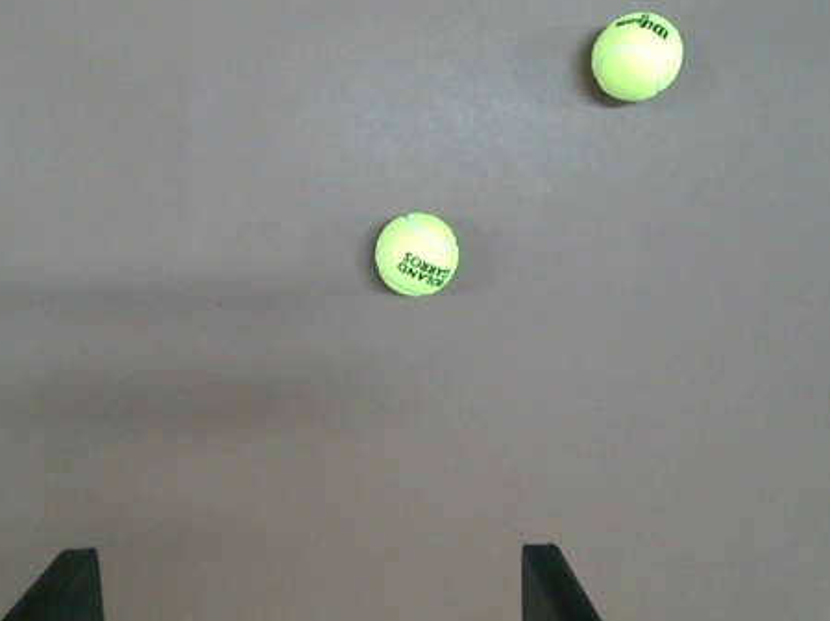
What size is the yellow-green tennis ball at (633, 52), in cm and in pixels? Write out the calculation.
Physical span ≈ 6.6 cm
Opposite edges: (607, 26), (666, 85)
Apparent span = √((666 - 607)² + (85 - 26)²) = 83 px
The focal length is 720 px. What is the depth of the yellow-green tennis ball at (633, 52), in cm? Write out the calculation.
Distance from the camera = focal length × physical span / apparent span = 720 × 6.6 / 83 = 57.3 cm
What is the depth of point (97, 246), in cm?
62.2
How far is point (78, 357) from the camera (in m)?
0.638
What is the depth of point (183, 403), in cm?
64.6
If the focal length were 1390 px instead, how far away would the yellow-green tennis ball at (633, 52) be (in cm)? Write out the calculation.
Distance from the camera = focal length × physical span / apparent span = 1390 × 6.6 / 83 = 110.5 cm
